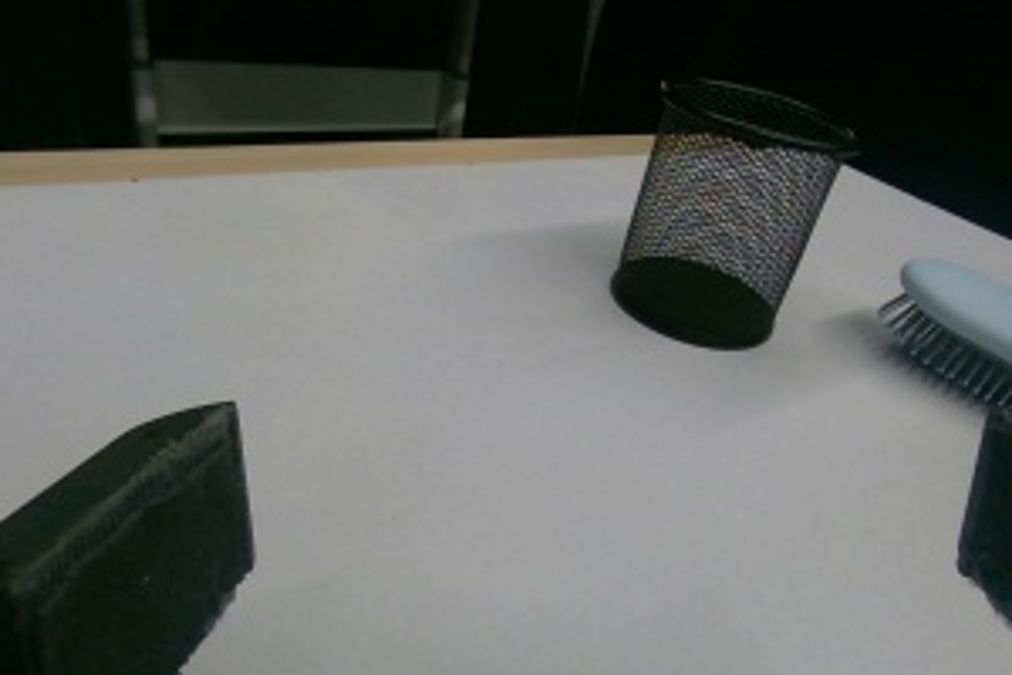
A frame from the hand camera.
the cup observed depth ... 11.3 inches.
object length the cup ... 4.8 inches.
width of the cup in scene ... 3.0 inches.
